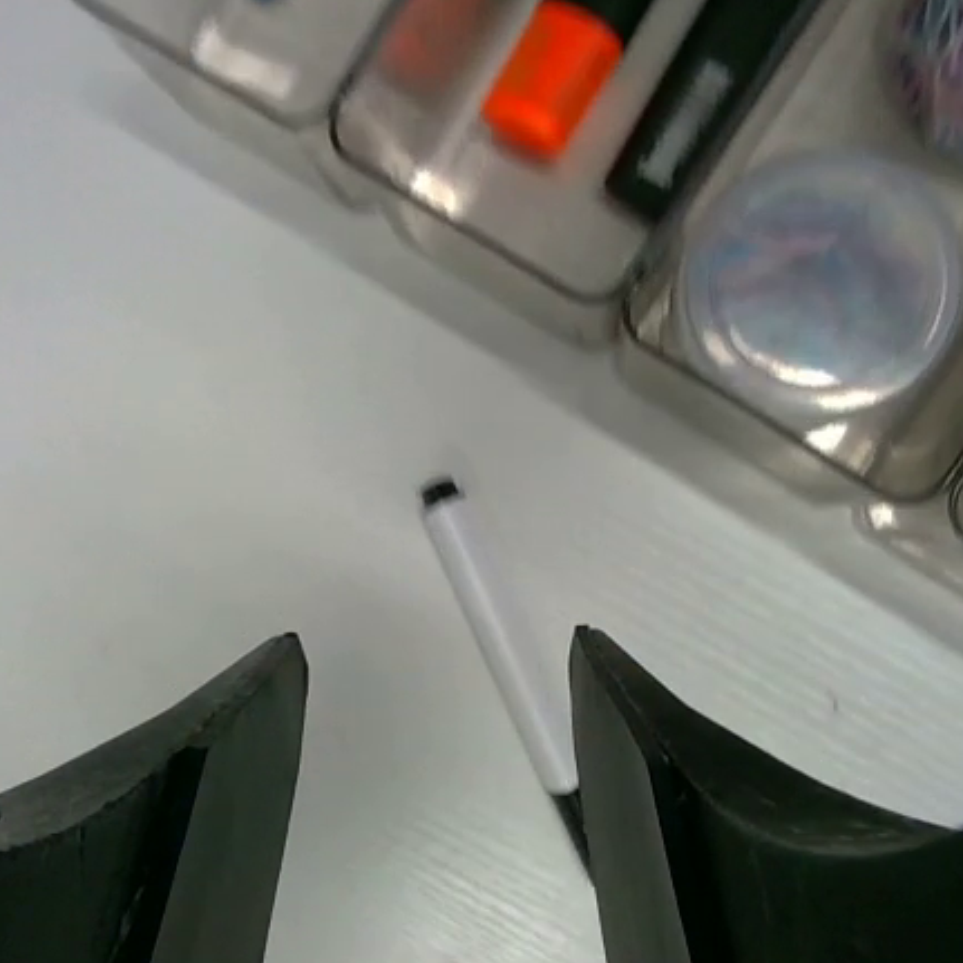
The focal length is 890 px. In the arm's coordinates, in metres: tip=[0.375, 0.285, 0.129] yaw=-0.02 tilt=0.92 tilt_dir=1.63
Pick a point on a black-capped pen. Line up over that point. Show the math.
Black-capped pen: pixel (494, 653)
Where the gripper would land: (490, 618)
Error right in the image ≈ 0.001 m
Error up in the image ≈ -0.010 m
Image right, in the arm's axes = (cos(yaw), sin(yaw)) = (cos(-0.02), sin(-0.02)) = (1.000, -0.020)
Image up, in the arm's axes = (-sin(yaw), cos(yaw)) = (0.020, 1.000)
Move = error right * image right + error up * image up = 0.001 * (1.000, -0.020) + (-0.010) * (0.020, 1.000) = (0.001, -0.010) m
Goal = tip + move = (0.375, 0.285) + (0.001, -0.010) = (0.376, 0.275) m
Distance to move = sqrt(0.001^2 + (-0.010)^2) = 0.010 m
Lined up before the move (within 0.02 m)? 0.010 < 0.02, so yes
